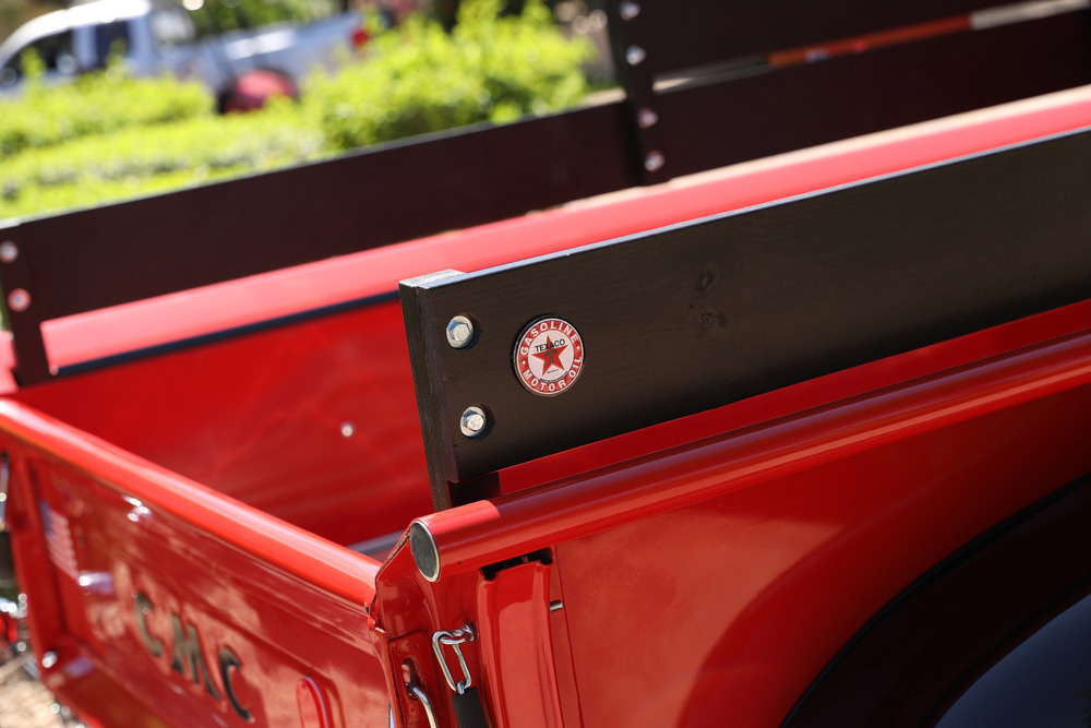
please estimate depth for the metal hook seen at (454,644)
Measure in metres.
1.25 metres
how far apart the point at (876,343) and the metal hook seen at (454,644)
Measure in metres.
0.43 metres
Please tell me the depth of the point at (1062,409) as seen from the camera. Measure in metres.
1.49 metres
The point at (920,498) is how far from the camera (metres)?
1.43 metres
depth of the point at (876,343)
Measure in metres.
1.38 metres
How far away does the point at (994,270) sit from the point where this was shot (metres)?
1.41 metres
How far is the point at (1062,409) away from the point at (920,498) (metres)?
0.17 metres
